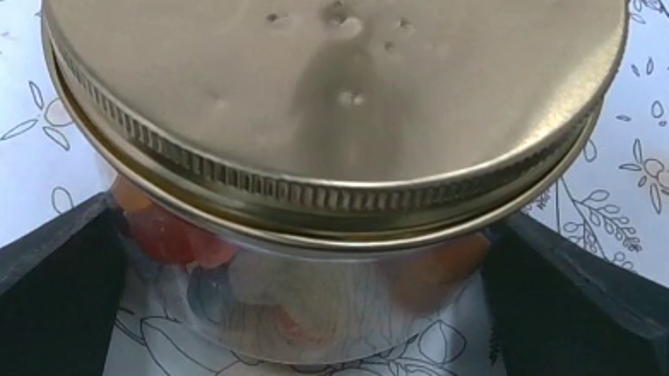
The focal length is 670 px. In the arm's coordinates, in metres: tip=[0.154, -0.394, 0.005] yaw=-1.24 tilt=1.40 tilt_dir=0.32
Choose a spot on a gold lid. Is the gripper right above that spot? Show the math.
Gold lid: pixel (336, 23)
Going straight down, the gripper lands at: (303, 213)
Offset right in the picture: about 0.002 m
Offset up in the picture: about -0.005 m (measured parallel to the ground, though from here the point appears above the landing spot)
Picture right, in the arm's axes = (cos(yaw), sin(yaw)) = (cos(-1.24), sin(-1.24)) = (0.325, -0.946)
Picture up, in the arm's axes = (-sin(yaw), cos(yaw)) = (0.946, 0.325)
Move = offset right * picture right + offset up * picture up = 0.002 * (0.325, -0.946) + (-0.005) * (0.946, 0.325) = (-0.004, -0.004) m
Goal = tip + move = (0.154, -0.394) + (-0.004, -0.004) = (0.150, -0.398) m
Length of the move = sqrt((-0.004)^2 + (-0.004)^2) = 0.006 m
Lined up (within 0.02 m)? 0.006 < 0.02, so yes
